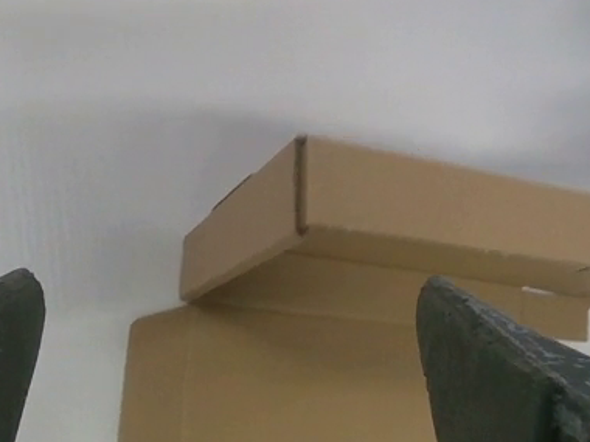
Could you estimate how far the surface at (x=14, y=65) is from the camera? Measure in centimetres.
I'd estimate 30.2 centimetres.
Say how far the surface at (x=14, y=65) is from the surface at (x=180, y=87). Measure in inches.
~3.2 inches
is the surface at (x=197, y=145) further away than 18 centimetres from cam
yep
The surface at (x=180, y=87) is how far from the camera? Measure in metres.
0.336 metres.
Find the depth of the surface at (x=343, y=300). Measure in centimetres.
34.6 centimetres from the camera.
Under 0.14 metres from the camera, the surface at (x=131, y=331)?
nope
